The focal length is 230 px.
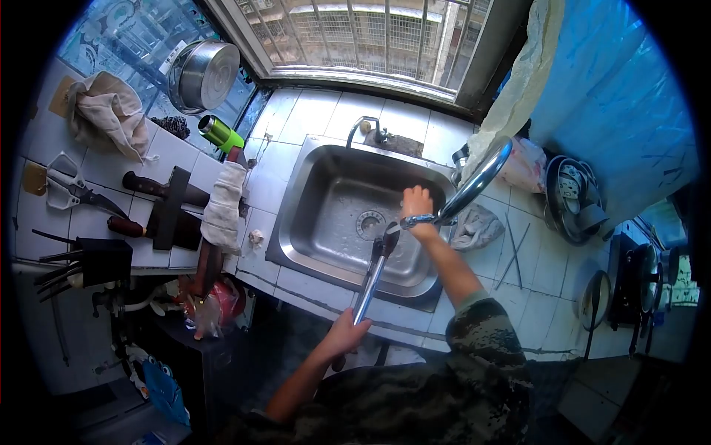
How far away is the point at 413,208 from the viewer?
1.681ft

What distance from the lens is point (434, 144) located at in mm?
630

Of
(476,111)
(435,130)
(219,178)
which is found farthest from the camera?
(435,130)

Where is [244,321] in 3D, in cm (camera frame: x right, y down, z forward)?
(-46.8, 37.6, 78.8)

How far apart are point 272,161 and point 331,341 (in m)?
0.56

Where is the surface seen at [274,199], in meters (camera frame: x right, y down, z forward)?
(-0.258, -0.090, 0.655)

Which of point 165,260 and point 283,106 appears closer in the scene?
point 165,260

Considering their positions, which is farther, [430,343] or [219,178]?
[430,343]

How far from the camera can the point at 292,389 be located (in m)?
0.32

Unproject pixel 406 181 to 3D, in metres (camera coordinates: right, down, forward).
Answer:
(0.166, -0.167, 0.786)

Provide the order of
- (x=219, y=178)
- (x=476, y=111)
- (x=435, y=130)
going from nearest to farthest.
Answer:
1. (x=219, y=178)
2. (x=476, y=111)
3. (x=435, y=130)

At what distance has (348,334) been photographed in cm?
38.9

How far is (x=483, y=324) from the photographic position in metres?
0.29

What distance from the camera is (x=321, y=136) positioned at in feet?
2.17

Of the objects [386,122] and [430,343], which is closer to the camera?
[430,343]

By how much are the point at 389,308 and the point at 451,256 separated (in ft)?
0.87

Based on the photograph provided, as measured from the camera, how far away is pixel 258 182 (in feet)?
2.20

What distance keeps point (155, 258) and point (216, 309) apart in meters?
0.29

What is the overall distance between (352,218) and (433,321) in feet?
1.52

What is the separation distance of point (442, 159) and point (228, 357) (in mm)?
1018

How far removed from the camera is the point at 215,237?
415 mm

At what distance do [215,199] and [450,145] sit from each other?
64.9 cm

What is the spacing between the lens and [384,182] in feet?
2.64
